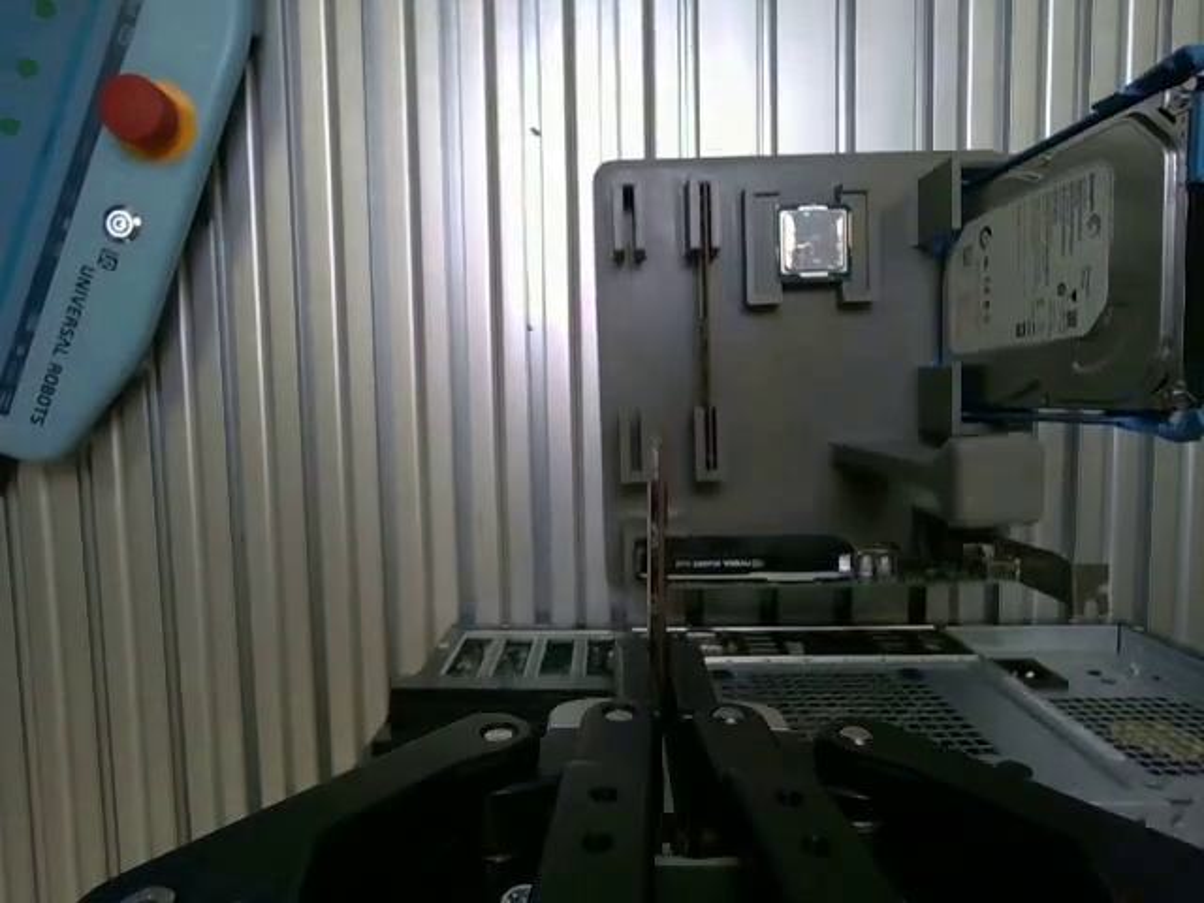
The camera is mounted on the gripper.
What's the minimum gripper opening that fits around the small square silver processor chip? About 3.3 centimetres.
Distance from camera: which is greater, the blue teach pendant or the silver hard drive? The blue teach pendant.
